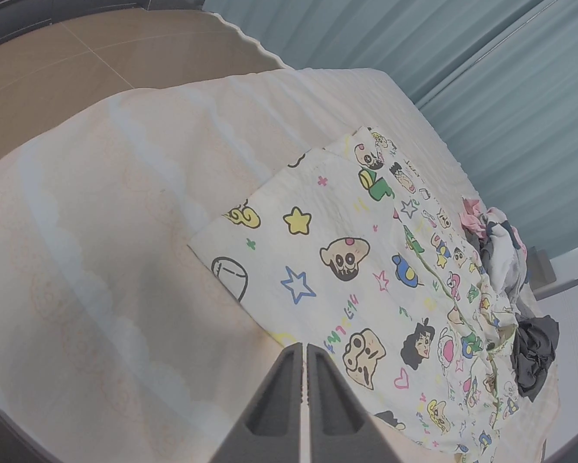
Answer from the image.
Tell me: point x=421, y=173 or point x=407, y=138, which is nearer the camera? Point x=421, y=173.
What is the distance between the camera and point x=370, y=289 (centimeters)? Around 18.1cm.
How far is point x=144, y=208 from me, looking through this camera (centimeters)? Around 12.2cm.
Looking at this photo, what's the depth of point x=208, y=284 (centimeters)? Around 12.5cm.
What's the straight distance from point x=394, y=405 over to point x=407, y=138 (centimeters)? Around 59.5cm.
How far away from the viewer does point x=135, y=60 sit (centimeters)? Around 71.5cm.
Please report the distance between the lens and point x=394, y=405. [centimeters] Around 14.8cm.
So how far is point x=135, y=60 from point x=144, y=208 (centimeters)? Around 109.6cm.
